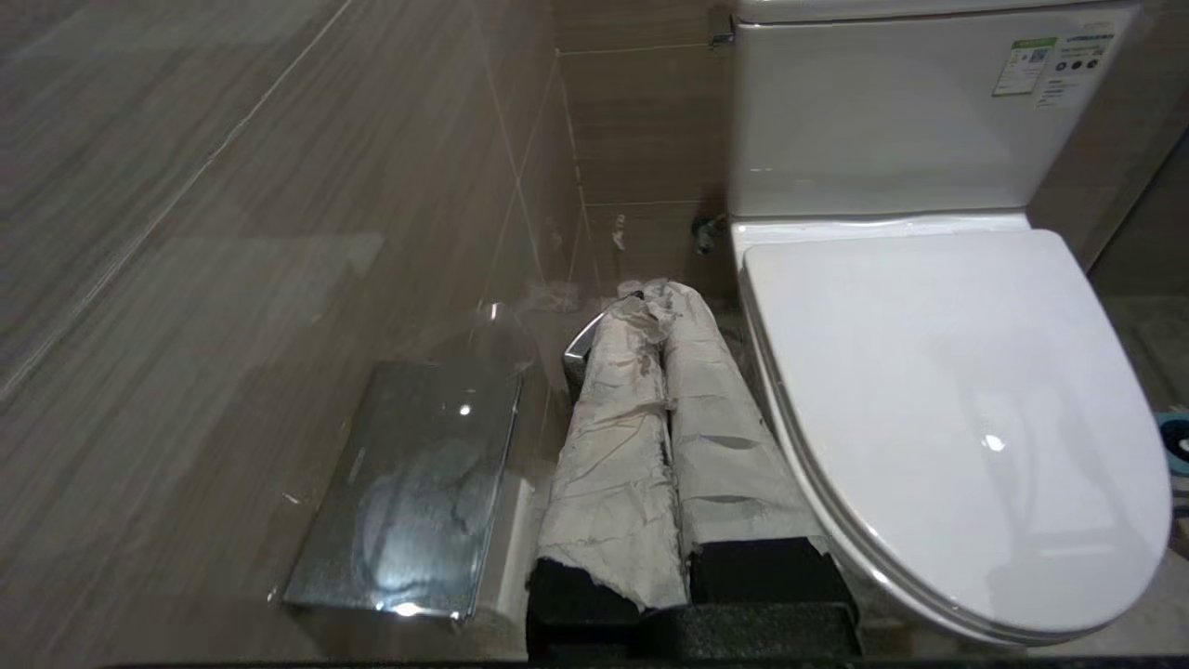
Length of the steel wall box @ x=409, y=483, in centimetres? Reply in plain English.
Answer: I'd put the steel wall box @ x=409, y=483 at 16.1 cm.
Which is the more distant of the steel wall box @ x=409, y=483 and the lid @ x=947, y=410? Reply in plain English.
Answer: It's the lid.
